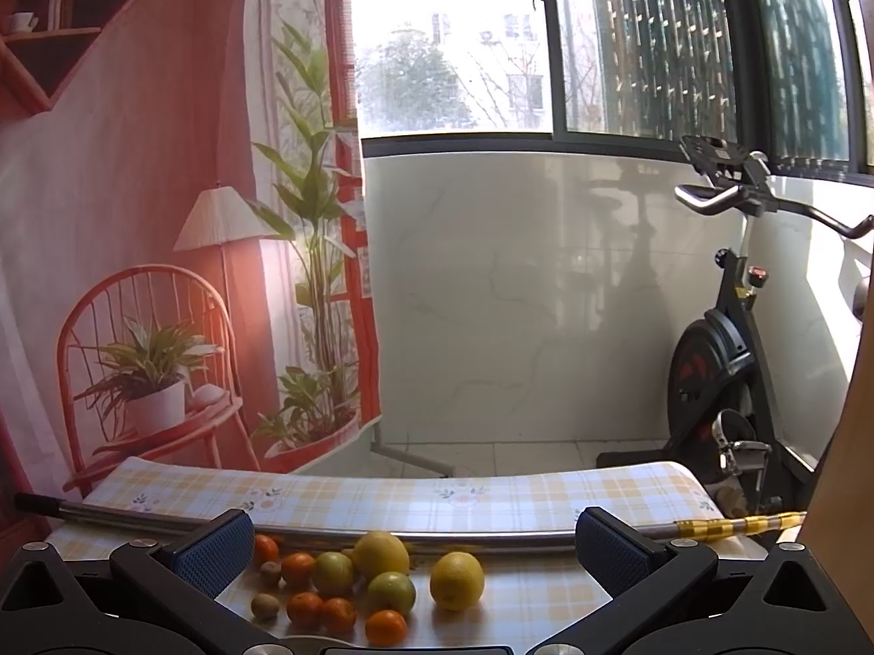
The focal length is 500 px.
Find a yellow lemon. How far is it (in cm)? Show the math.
Location: (457, 577)
Edge pixels: (429, 581), (484, 581)
Apparent size = 484 - 429 = 55 px
Real size ≈ 5.3 cm
Distance from the camera = focal length · real size / apparent size = 500 · 5.3 / 55 = 48.2 cm
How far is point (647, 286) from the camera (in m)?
1.443
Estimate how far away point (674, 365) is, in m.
1.378
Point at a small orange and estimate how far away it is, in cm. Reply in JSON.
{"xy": [387, 628], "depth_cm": 41.3}
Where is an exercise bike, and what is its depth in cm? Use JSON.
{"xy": [715, 359], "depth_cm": 111.1}
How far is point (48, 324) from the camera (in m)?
0.672
